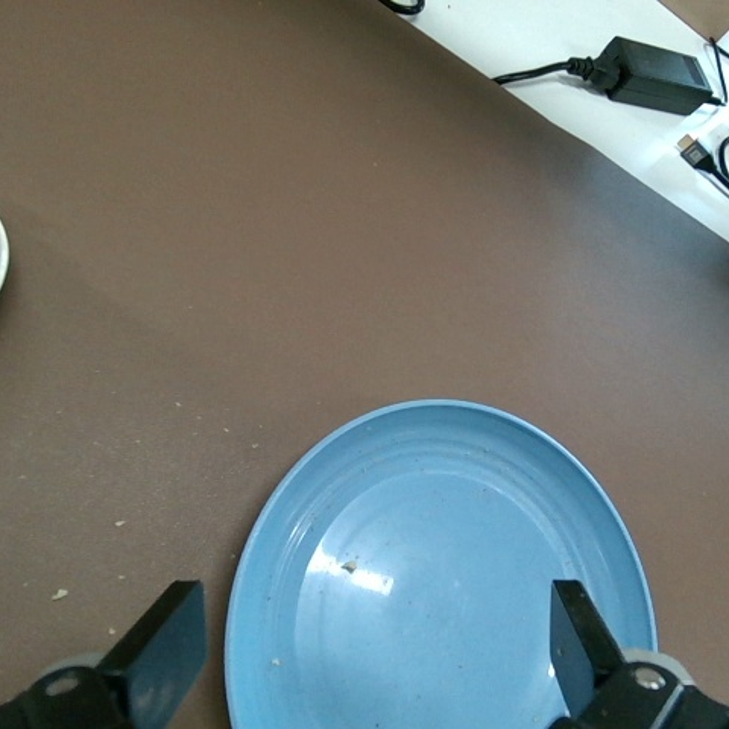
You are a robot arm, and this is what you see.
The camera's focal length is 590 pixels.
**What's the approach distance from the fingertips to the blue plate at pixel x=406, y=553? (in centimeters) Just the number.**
10.0

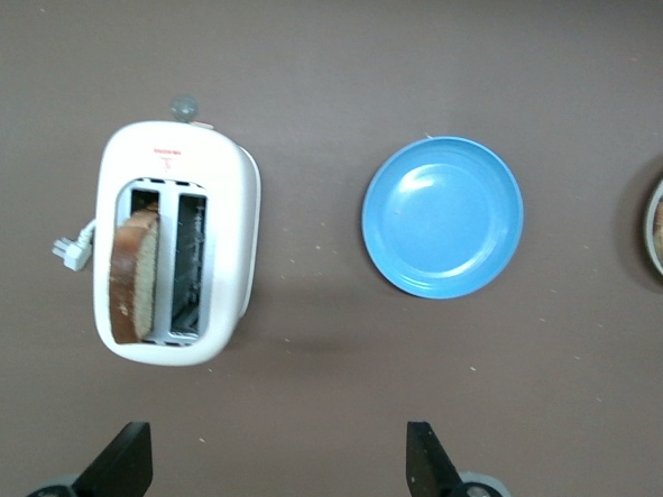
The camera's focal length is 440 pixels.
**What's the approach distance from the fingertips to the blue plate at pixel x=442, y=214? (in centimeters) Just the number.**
39.6

